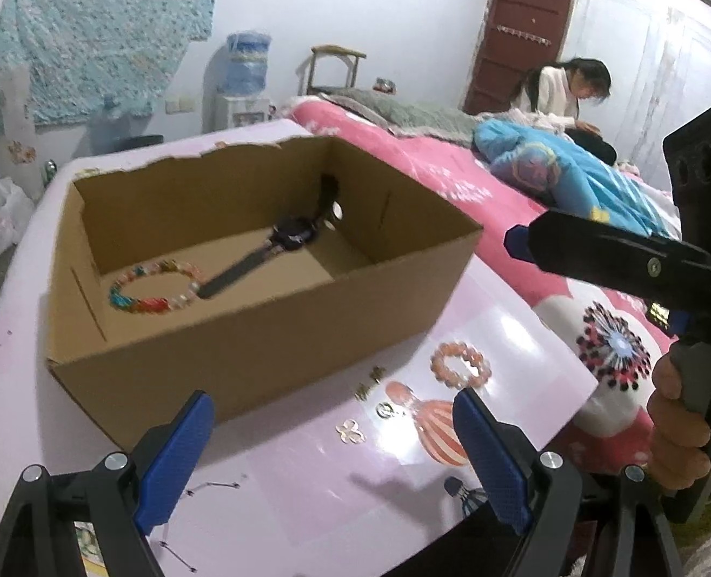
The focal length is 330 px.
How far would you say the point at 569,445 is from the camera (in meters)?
0.32

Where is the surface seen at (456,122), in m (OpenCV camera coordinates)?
(0.316, -0.516, 0.907)

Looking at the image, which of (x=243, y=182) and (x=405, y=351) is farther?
(x=243, y=182)

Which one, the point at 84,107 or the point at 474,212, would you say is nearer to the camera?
the point at 474,212

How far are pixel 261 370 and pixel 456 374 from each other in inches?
6.93

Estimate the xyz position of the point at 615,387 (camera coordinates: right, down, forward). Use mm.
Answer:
(310, 110, 290)

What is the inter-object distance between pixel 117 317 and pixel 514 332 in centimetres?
39.3

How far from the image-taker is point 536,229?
0.09m

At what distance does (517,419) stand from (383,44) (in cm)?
257.1

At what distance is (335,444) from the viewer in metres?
0.22

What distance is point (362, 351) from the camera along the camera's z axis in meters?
0.26

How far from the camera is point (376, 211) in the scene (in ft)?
1.15

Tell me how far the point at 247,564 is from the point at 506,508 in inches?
6.59

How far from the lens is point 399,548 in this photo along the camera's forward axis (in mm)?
166

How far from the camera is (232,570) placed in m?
0.13

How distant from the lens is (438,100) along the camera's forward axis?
2.59 metres

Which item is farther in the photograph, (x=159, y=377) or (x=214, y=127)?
(x=214, y=127)

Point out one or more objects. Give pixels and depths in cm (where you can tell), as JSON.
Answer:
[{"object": "bracelet", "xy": [460, 365]}, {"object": "box", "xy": [251, 335], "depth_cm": 16.0}, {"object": "table", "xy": [332, 492], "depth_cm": 18.9}]
